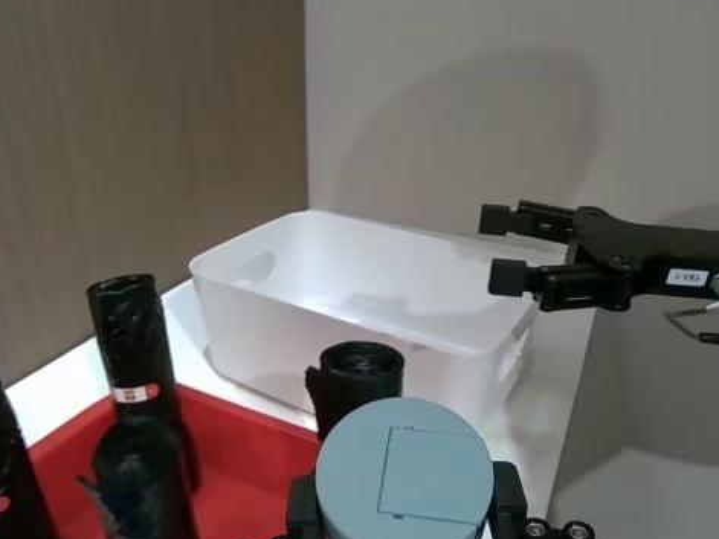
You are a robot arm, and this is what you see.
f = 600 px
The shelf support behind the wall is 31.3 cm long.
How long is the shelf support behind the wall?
The shelf support is 31.3 cm long.
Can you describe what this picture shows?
A gripper with a round grey-blue object at its front is over a red tray with black rolls, next to an empty white bin, while another black gripper reaches in from the right.
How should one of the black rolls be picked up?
Grip it gently around its sides.
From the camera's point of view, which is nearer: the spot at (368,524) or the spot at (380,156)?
spot at (368,524)
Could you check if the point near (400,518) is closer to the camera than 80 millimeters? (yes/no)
No.
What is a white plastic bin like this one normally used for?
It is normally used for storing and organizing small items.
